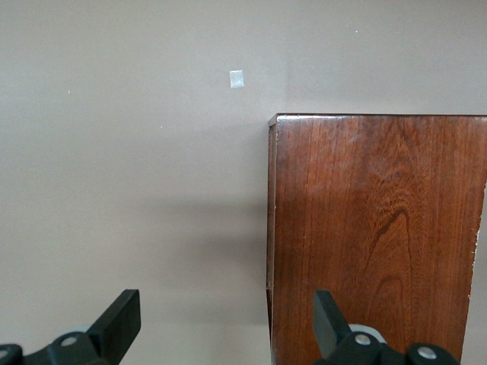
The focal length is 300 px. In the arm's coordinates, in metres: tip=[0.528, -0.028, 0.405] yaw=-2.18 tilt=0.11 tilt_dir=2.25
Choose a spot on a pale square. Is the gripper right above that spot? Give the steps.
Pale square: at (237, 80)
Spot straight below the gripper: (247, 177)
Offset right in the picture ≈ -0.015 m
Offset up in the picture ≈ 0.179 m
Picture right, in the arm's axes = (cos(yaw), sin(yaw)) = (cos(-2.18), sin(-2.18)) = (-0.572, -0.820)
Picture up, in the arm's axes = (-sin(yaw), cos(yaw)) = (0.820, -0.572)
Move = offset right * picture right + offset up * picture up = -0.015 * (-0.572, -0.820) + 0.179 * (0.820, -0.572) = (0.155, -0.090) m
Goal = tip + move = (0.528, -0.028) + (0.155, -0.090) = (0.683, -0.118) m
Distance to move = sqrt(0.155^2 + (-0.090)^2) = 0.179 m
Lined up (within 0.02 m)? 0.179 >= 0.02, so no
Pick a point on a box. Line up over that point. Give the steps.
Box: at (377, 236)
Spot straight below the gripper: (247, 177)
Offset right in the picture ≈ 0.168 m
Offset up in the picture ≈ -0.044 m
Picture right, in the arm's axes = (cos(yaw), sin(yaw)) = (cos(-2.18), sin(-2.18)) = (-0.572, -0.820)
Picture up, in the arm's axes = (-sin(yaw), cos(yaw)) = (0.820, -0.572)
Move = offset right * picture right + offset up * picture up = 0.168 * (-0.572, -0.820) + (-0.044) * (0.820, -0.572) = (-0.132, -0.113) m
Goal = tip + move = (0.528, -0.028) + (-0.132, -0.113) = (0.396, -0.141) m
Distance to move = sqrt((-0.132)^2 + (-0.113)^2) = 0.174 m
Lined up to begin with (within 0.02 m)? 0.174 >= 0.02, so no
